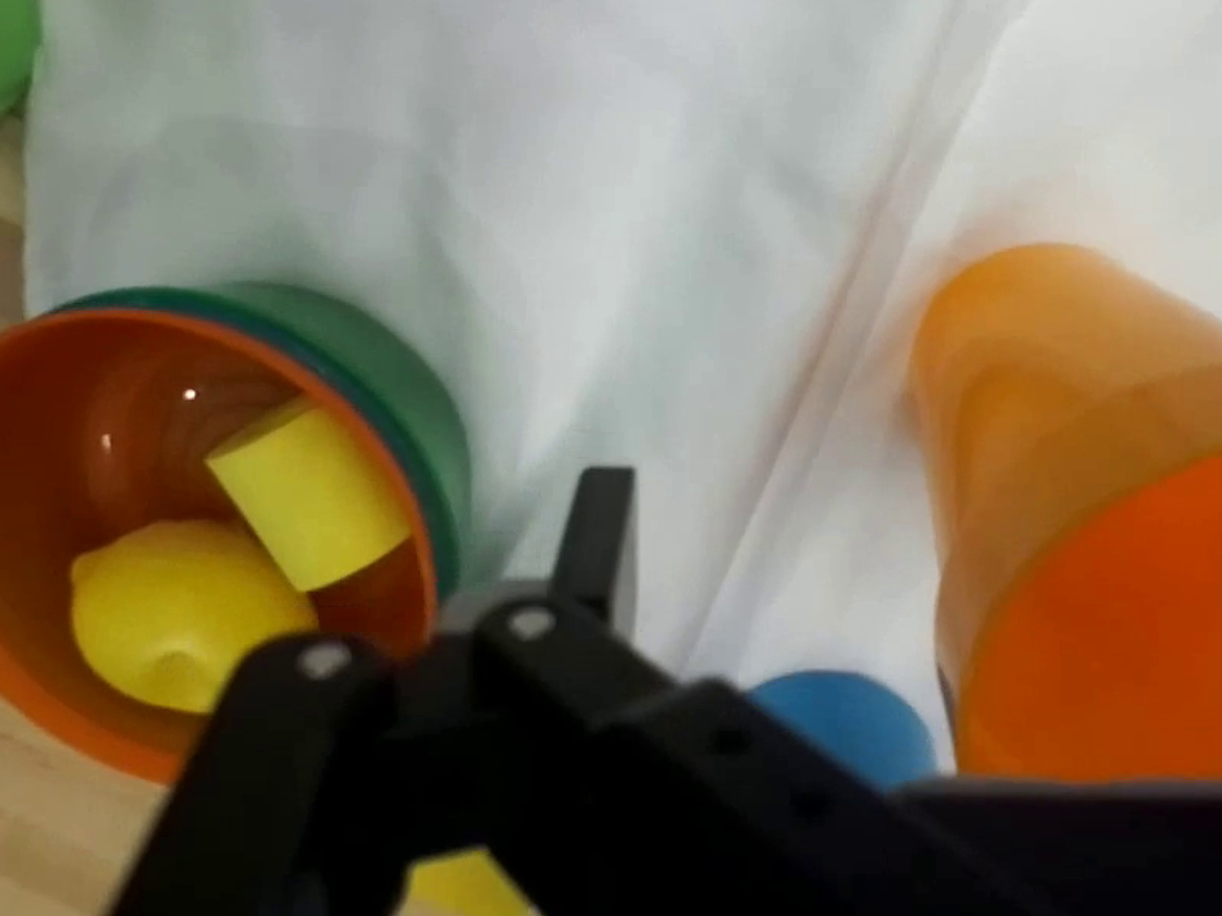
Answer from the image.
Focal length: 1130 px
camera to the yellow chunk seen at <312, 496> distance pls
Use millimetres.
Around 245 mm.
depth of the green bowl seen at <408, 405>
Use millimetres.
Estimated at 260 mm.
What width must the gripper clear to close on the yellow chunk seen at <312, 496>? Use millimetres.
About 31 mm, judging by the image.
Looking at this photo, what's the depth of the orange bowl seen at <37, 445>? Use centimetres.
Its depth is about 27.6 cm.
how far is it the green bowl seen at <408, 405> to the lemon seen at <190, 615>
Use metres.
Close to 0.069 m.
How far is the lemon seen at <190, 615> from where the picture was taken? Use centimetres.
About 25.8 cm from the camera.
